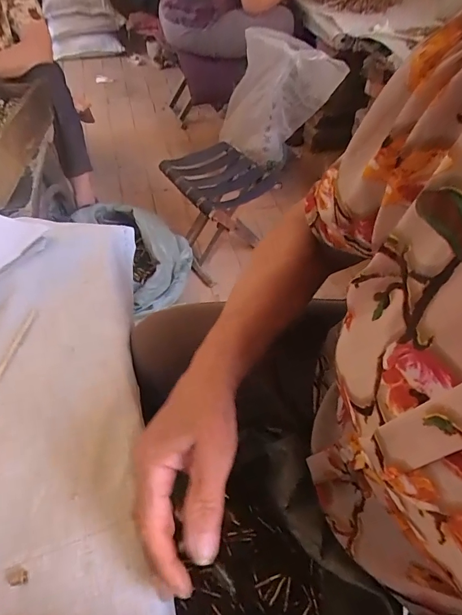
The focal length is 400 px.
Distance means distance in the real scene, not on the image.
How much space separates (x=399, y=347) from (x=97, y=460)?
0.270 metres

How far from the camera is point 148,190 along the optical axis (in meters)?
1.560

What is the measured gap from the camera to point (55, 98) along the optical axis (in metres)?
1.148

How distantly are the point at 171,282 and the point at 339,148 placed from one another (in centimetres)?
108.6

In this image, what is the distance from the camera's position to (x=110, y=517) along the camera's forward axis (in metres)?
0.325

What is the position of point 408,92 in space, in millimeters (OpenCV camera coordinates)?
(112, -136, 252)

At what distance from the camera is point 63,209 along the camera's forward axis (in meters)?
1.307

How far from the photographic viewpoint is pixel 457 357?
0.214 metres

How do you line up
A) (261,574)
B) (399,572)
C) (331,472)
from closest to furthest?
1. (399,572)
2. (331,472)
3. (261,574)

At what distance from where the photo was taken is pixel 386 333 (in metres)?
0.256

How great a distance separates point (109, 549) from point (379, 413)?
23.2 cm

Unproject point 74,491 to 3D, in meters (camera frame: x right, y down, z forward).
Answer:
(-0.133, 0.156, 0.339)

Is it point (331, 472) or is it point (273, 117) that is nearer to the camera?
point (331, 472)

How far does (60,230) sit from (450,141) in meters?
0.490

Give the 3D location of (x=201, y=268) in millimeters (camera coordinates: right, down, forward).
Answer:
(-96, -130, 1320)

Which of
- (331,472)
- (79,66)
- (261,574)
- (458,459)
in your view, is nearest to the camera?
(458,459)

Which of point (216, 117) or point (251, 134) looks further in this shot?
point (216, 117)

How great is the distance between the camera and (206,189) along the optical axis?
1.140 meters

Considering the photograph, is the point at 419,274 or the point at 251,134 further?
the point at 251,134

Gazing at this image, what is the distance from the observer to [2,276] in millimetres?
481

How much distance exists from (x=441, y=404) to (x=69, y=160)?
53.26 inches

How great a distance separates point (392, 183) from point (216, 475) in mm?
221

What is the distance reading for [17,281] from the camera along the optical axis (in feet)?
1.583
